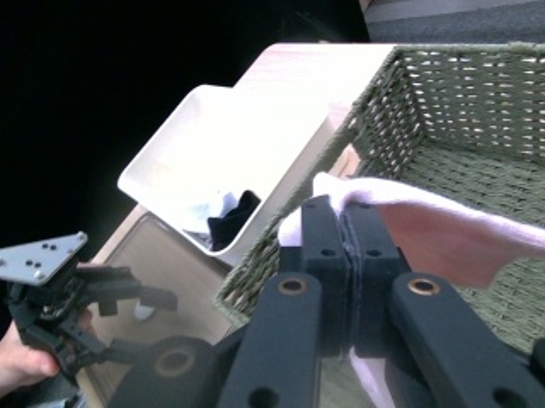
- The spot at (36, 254) and the spot at (50, 84): which is further from the camera? Use a full sentence.
- From the camera's viewpoint, the farther of the spot at (36, 254) and the spot at (50, 84) is the spot at (50, 84).
- How do the spot at (118, 119) and the spot at (26, 361) compare, which is closer to the camera? Use a full sentence.
- In the comparison between the spot at (118, 119) and the spot at (26, 361), the closer to the camera is the spot at (26, 361).
- Estimate, in the real 3D scene, the distance from the spot at (518, 33) to the spot at (118, 119). Use a full sentence.
- Going straight from the spot at (518, 33) to the spot at (118, 119) covers 56.0 inches.
- Which object lies further away from the lens, the spot at (544, 162) or the spot at (518, 33)? Use a full sentence.
- Between the spot at (544, 162) and the spot at (518, 33), the one lying at greater depth is the spot at (518, 33).
- Give me the depth of the spot at (433, 97). Use a full sentence.
- The range from the camera to the spot at (433, 97) is 12.8 inches.
